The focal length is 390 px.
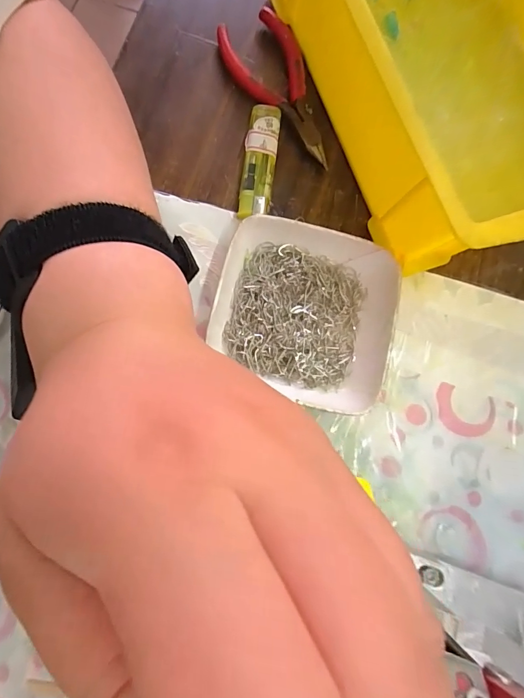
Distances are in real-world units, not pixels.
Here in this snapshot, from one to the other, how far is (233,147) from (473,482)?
24.4 cm

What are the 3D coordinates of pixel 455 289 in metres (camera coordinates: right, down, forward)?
(0.113, -0.043, 0.258)

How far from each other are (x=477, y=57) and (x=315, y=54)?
114 millimetres

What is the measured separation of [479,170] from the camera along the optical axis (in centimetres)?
26.6

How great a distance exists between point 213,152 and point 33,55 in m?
0.115

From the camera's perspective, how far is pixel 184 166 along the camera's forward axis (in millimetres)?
231

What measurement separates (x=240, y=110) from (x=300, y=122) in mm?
41

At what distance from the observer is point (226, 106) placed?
242 mm

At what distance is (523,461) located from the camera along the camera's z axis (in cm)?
25.6

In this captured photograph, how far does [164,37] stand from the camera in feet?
0.778

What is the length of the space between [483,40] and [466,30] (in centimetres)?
1.4

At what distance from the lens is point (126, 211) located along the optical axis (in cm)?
14.1

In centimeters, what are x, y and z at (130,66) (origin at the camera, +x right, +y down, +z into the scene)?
(-9.5, -20.1, 23.3)

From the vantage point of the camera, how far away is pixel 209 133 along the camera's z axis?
0.777ft

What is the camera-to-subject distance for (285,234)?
0.727ft

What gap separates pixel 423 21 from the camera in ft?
0.879

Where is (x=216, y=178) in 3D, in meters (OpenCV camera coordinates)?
(-0.033, -0.114, 0.234)

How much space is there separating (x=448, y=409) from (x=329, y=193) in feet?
0.485
